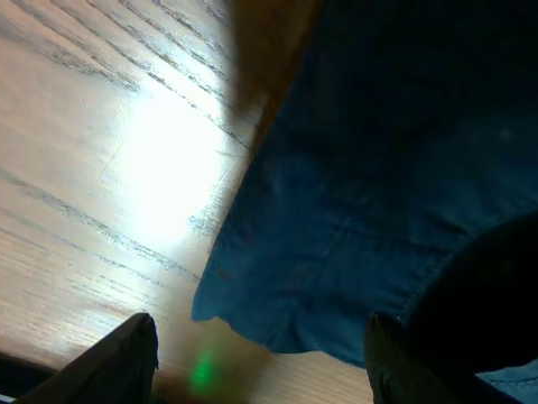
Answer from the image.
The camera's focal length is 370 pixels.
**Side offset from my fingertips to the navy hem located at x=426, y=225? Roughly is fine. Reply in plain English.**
Compared with the fingertips, the navy hem located at x=426, y=225 sits off to the side by 7 cm to the right.

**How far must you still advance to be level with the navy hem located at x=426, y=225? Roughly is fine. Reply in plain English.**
The along-axis distance from the fingertips to the navy hem located at x=426, y=225 works out to 6 cm.

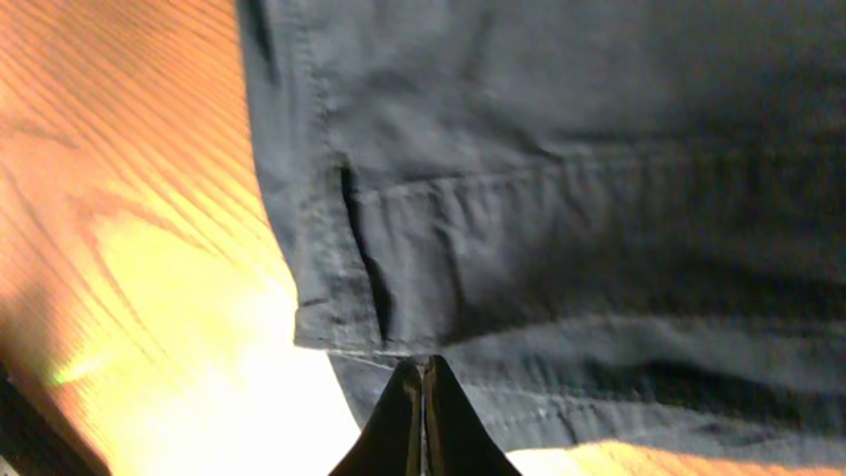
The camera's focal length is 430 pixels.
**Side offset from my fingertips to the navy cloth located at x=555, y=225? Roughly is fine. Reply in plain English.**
Compared with the fingertips, the navy cloth located at x=555, y=225 sits off to the side by 5 cm to the right.

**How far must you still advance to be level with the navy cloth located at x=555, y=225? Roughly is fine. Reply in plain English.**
The along-axis distance from the fingertips to the navy cloth located at x=555, y=225 works out to 6 cm.

